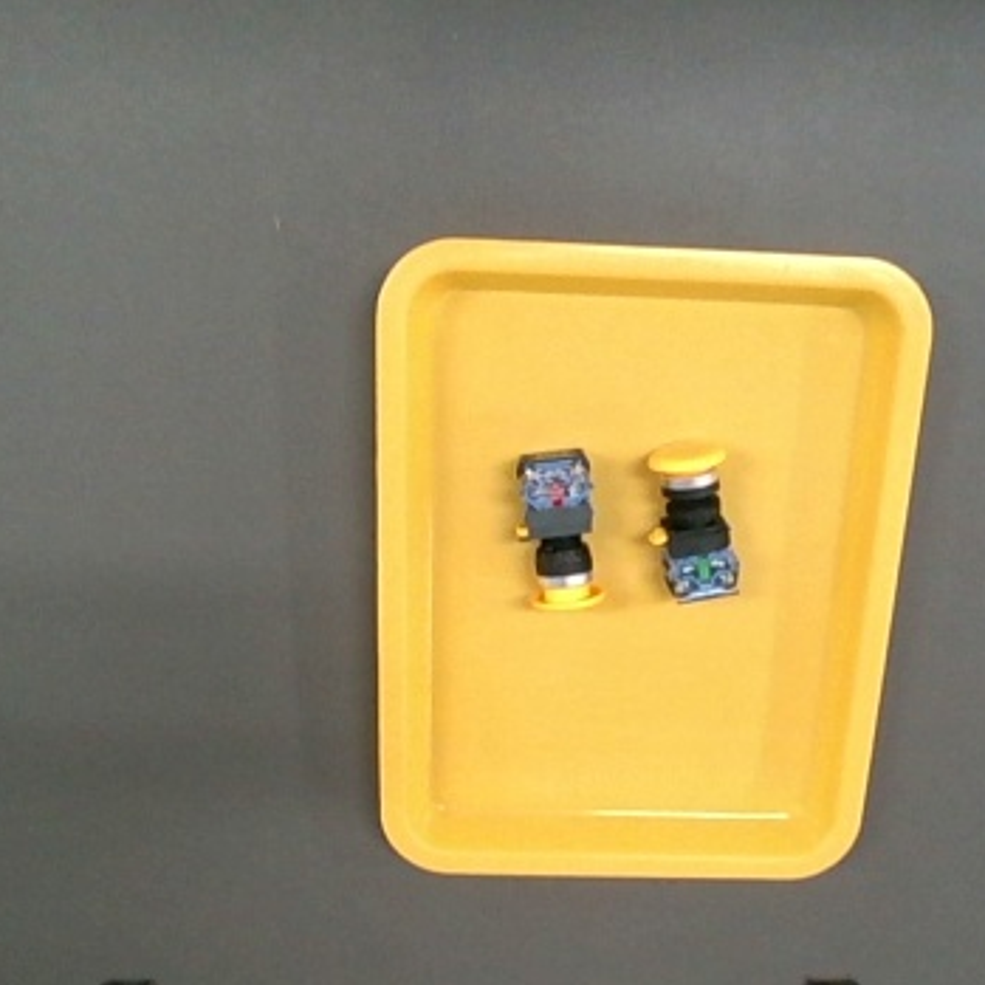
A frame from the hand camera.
> Is the yellow tray more than 10cm in width?
Yes
> What's the depth of the yellow tray in this frame?
Depth: 61.7cm.
